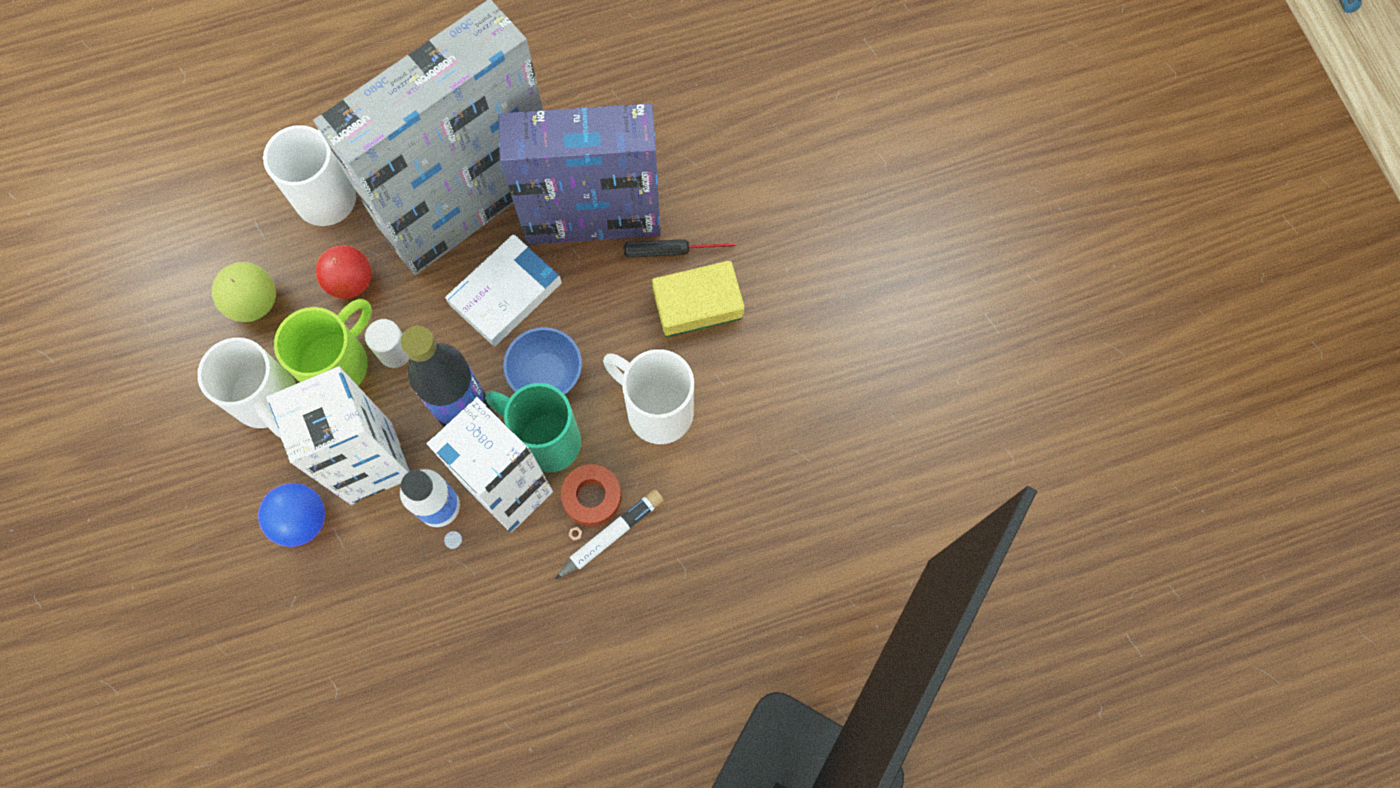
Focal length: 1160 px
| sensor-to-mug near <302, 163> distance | 135 cm |
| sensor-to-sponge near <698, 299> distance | 130 cm |
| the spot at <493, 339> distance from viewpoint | 131 cm |
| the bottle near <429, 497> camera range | 118 cm |
